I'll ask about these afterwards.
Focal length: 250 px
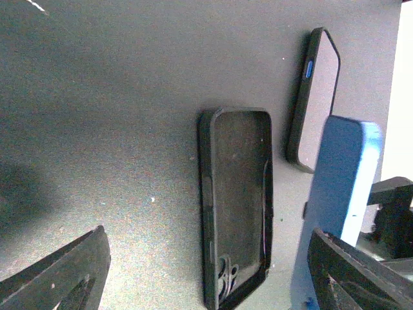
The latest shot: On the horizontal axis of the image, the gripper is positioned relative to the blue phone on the left.
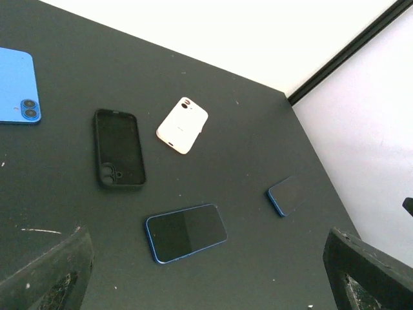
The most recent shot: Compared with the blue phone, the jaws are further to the right in the image.
